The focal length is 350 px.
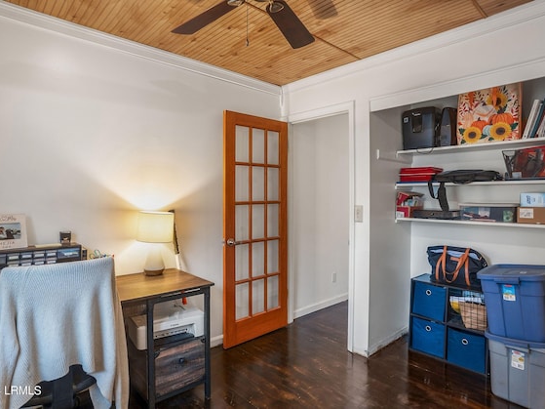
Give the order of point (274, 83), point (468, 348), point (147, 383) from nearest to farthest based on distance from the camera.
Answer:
point (147, 383) < point (468, 348) < point (274, 83)

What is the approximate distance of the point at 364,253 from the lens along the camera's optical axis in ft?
9.68

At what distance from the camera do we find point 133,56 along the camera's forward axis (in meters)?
2.60

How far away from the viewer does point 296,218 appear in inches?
149

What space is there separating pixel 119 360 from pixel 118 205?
1.18 metres

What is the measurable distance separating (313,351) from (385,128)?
2.03m

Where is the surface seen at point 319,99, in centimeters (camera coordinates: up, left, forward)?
(98, -44, 329)

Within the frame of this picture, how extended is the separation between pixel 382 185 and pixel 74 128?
7.84 ft

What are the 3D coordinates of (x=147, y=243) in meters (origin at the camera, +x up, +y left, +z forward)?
(-0.29, 0.93, 2.63)

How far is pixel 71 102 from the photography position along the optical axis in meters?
2.35

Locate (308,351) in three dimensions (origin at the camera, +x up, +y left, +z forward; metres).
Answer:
(-1.26, -0.31, 3.00)

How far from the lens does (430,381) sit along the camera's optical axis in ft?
8.30

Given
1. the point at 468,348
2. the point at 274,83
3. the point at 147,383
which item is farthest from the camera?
the point at 274,83

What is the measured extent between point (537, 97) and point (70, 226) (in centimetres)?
343

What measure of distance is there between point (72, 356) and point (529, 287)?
256cm

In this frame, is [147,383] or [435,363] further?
[435,363]

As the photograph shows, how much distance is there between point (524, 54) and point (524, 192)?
959mm

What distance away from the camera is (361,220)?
9.71ft

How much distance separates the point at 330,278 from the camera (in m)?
4.21

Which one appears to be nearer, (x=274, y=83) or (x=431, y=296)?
(x=431, y=296)

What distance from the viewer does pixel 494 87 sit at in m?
2.39

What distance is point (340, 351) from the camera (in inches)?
118

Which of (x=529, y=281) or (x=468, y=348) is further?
(x=468, y=348)
